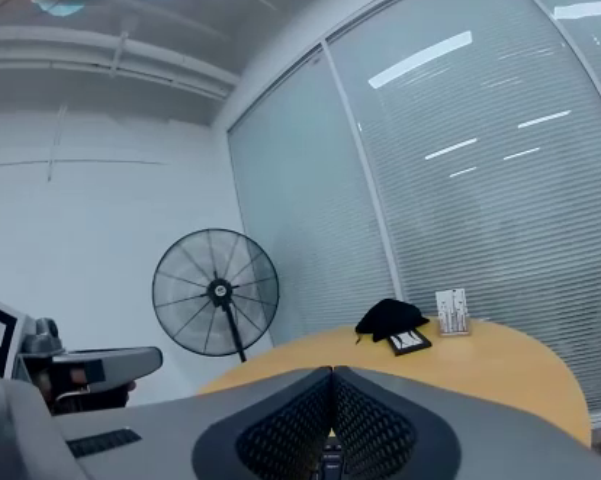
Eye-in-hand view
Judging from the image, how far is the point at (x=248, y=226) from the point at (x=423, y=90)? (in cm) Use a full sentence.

The distance separating the point at (x=248, y=226) and the point at (x=423, y=90) is roughly 143 cm.

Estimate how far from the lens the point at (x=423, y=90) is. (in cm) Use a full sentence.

Measured from the camera, the point at (x=423, y=90) is 80 cm away.

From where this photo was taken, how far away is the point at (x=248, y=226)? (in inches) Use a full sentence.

Along the camera's viewing axis, the point at (x=248, y=226) is 67 in out.

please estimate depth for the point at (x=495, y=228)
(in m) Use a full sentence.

The point at (x=495, y=228) lies at roughly 0.64 m from the camera.

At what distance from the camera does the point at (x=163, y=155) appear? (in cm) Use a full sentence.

From the viewpoint of this photo, the point at (x=163, y=155) is 167 cm away.

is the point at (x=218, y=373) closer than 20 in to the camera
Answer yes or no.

No.

